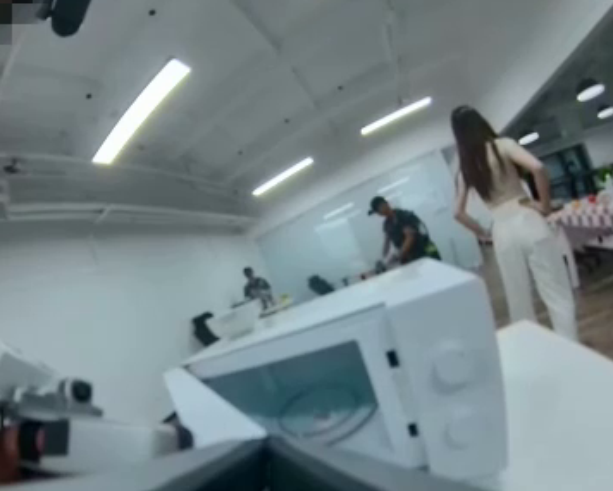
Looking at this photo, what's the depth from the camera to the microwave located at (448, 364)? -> The depth is 22 centimeters.
